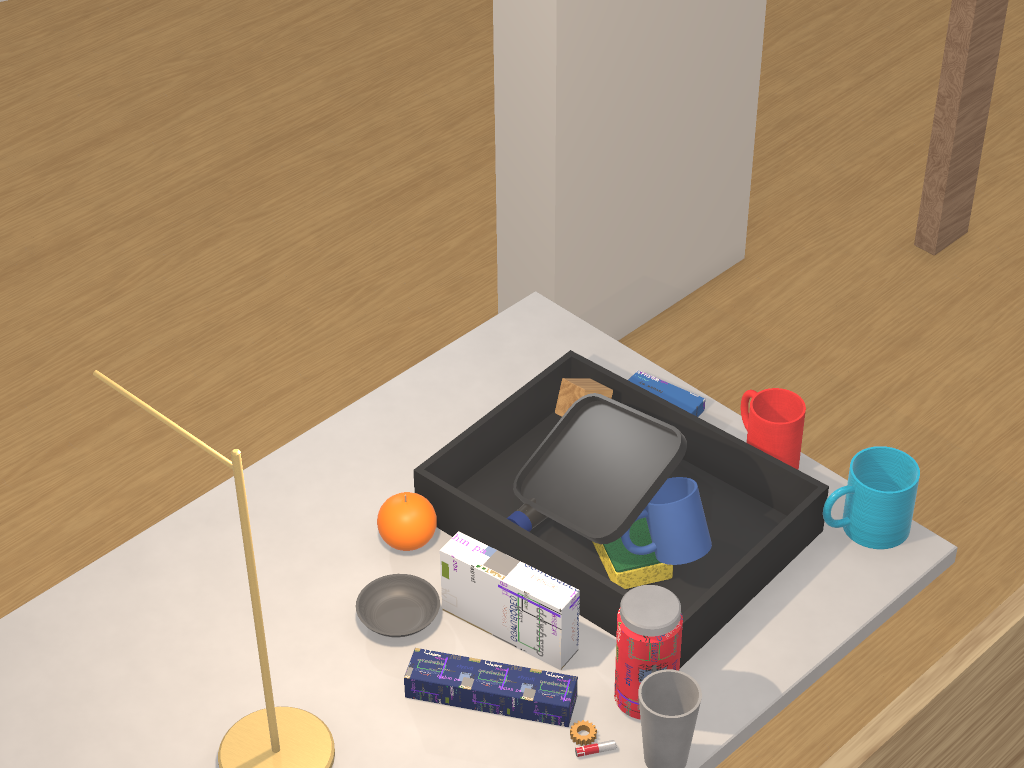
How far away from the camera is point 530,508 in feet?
7.633

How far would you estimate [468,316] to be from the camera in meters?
4.119

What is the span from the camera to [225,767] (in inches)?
81.65

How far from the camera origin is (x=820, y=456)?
377.2cm

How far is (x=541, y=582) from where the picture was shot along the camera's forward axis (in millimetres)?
2159

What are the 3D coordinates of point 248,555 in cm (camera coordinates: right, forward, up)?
(-25.8, 189.3, -16.8)

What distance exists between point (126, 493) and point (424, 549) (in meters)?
1.507

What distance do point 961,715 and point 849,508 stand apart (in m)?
0.824

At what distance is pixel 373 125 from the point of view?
184.80 inches

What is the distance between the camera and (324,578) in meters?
2.306

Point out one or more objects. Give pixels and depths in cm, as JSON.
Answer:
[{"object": "jar", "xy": [645, 641], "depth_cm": 204.8}, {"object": "box", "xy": [510, 600], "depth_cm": 217.4}]

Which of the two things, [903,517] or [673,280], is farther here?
[673,280]

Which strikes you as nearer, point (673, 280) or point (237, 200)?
point (673, 280)

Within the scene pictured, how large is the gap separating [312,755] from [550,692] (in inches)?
10.53

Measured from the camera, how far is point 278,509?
7.866ft

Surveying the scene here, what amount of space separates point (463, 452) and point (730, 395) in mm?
1601

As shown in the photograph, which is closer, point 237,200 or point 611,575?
point 611,575

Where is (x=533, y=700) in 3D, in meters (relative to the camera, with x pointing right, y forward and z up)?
(0.024, 2.115, -0.346)
